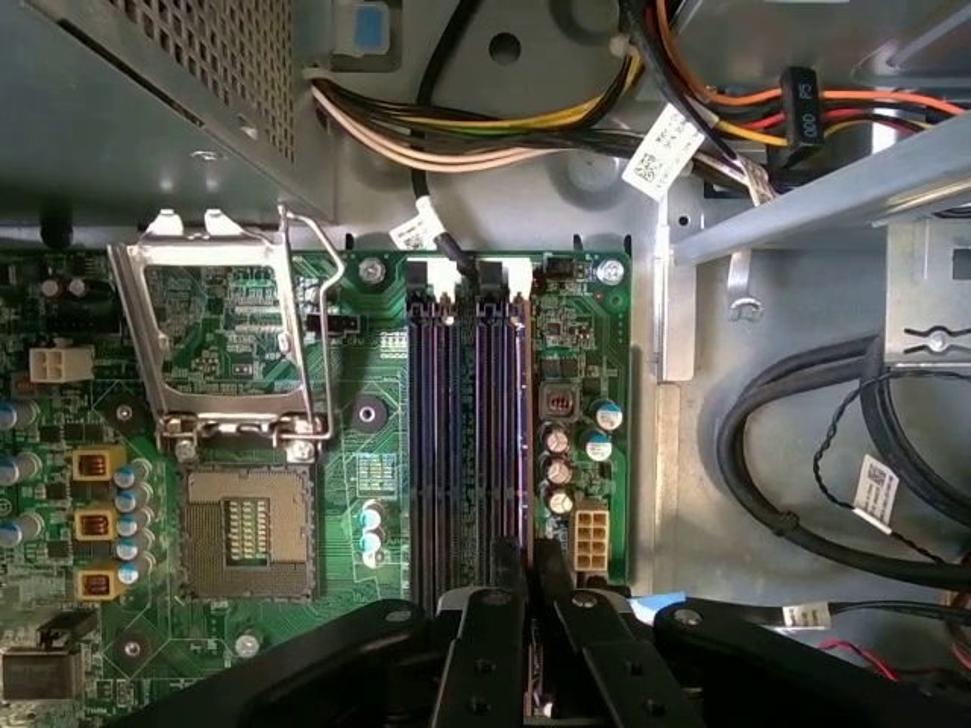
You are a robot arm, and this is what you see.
Prompt: Width of the CPU socket @ x=245, y=533 please. (Unit: cm)
Response: 4.0

Prompt: Estimate the distance between the camera and the CPU socket @ x=245, y=533. (Unit: cm)
Response: 18.4

